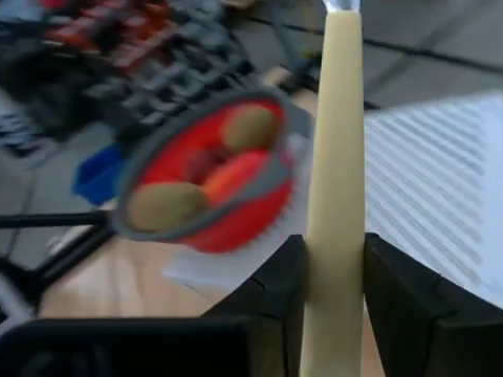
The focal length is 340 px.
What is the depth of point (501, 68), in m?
1.847
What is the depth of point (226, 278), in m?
0.316
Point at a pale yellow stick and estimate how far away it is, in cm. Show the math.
Location: (334, 231)
Endpoints: (309, 193), (364, 195)
Size in pixels = sqrt((364 - 309)^2 + (195 - 193)^2) = 55 px
Physical size: about 1.7 cm
Depth = focal length * physical size / size in pixels = 340 * 1.7 / 55 = 10.5 cm
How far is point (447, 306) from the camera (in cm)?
6.1
